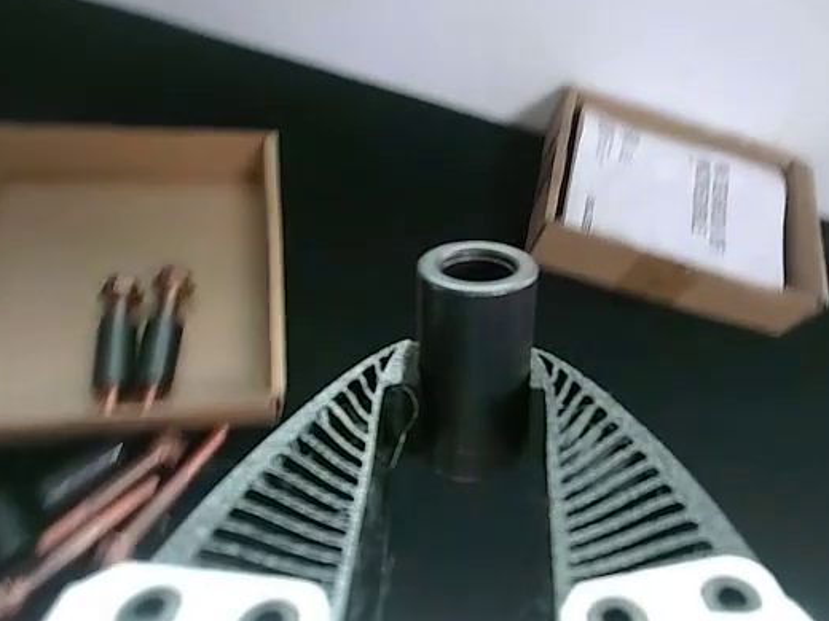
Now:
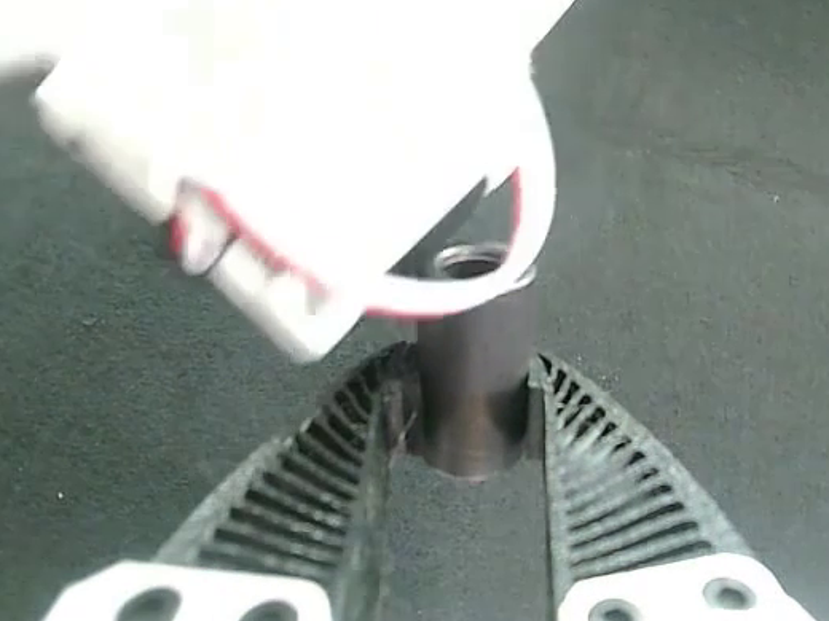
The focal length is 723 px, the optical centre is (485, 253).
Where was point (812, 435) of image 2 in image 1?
out of view
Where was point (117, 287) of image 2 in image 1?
out of view
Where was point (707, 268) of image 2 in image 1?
out of view
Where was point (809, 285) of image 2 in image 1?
out of view
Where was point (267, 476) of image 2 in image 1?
on the gripper
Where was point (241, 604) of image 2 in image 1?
on the gripper
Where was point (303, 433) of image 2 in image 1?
on the gripper
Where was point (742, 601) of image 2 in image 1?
on the gripper
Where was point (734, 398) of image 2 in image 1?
out of view
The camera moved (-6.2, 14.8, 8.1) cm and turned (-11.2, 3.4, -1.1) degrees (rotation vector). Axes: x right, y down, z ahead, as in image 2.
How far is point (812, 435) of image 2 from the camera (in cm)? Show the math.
Same point in image 1: out of view, so can't triangulate
Estimated depth ≈ 28.4 cm
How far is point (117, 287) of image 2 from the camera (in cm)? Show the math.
Same point in image 1: out of view, so can't triangulate
Estimated depth ≈ 23.6 cm
